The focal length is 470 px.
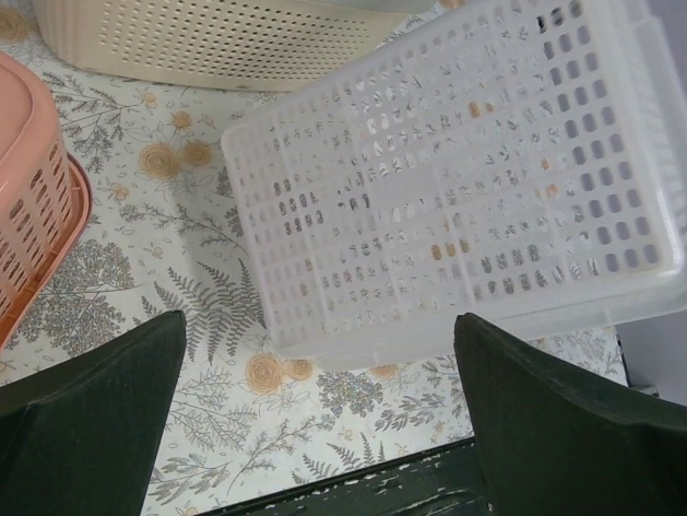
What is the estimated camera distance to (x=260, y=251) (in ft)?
1.208

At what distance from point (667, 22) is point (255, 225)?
2.727ft

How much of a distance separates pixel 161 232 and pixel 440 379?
1.222 feet

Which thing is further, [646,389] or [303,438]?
[646,389]

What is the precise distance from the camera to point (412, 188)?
312 mm

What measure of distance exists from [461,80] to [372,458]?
1.305 ft

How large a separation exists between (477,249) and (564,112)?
0.092 metres

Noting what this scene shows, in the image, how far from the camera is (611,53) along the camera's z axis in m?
0.260

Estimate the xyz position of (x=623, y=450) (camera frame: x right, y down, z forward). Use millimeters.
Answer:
(40, 27, 67)

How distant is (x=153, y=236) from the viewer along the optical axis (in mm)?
446

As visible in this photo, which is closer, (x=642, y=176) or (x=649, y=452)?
(x=649, y=452)

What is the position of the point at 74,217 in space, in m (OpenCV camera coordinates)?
(-0.240, -0.037, 0.408)

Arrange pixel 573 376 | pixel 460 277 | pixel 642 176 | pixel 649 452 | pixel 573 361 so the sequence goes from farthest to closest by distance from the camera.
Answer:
pixel 573 361, pixel 460 277, pixel 642 176, pixel 573 376, pixel 649 452

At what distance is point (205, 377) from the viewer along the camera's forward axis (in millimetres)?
441

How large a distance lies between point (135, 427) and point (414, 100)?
26.5 centimetres

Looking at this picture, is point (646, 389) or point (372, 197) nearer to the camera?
point (372, 197)

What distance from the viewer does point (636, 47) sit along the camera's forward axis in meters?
0.264

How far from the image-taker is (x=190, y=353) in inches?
17.29

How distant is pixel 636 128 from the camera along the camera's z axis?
25.8 cm

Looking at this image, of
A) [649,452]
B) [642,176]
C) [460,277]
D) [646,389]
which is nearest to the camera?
[649,452]

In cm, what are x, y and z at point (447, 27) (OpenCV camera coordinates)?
(6.5, -14.5, 29.8)

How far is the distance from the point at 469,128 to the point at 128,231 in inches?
12.57

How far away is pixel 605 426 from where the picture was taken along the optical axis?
71 millimetres
